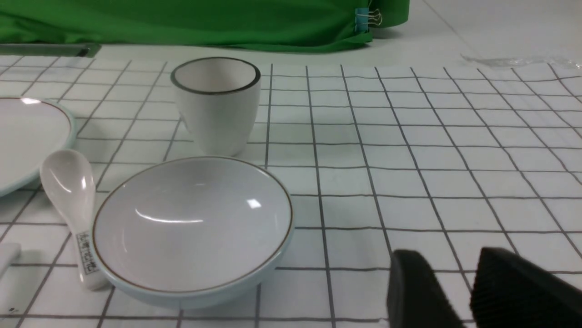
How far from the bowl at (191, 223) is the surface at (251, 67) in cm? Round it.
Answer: 15
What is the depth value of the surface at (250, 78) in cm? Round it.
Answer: 38
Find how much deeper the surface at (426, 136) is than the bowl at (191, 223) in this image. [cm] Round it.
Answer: 12
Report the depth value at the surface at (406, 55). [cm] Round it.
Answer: 62
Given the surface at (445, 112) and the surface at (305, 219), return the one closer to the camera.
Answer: surface at (305, 219)
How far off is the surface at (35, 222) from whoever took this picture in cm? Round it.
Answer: 32
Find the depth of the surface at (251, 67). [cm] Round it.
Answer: 37
